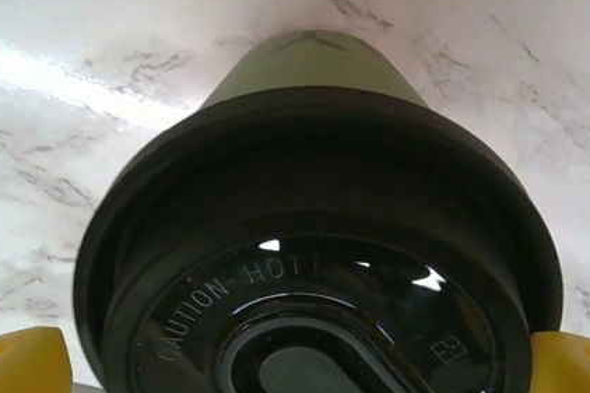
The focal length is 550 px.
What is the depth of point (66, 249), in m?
0.23
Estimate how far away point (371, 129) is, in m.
0.09
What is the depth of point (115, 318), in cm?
8.7
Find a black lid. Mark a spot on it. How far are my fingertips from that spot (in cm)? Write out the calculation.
Where the fingertips would meet: at (296, 356), depth: about 9.3 cm
Black lid: at (316, 283), depth: about 8.2 cm
Forward = object depth - fingertip depth = 8.2 - 9.3 = -1.1 cm
Right of the fingertips: about 0.3 cm
Down from the fingertips: about -1.5 cm
Straight-line distance = sqrt(forward^2 + right^2 + down^2) = sqrt((-1.1)^2 + 0.3^2 + (-1.5)^2) = 1.9 cm
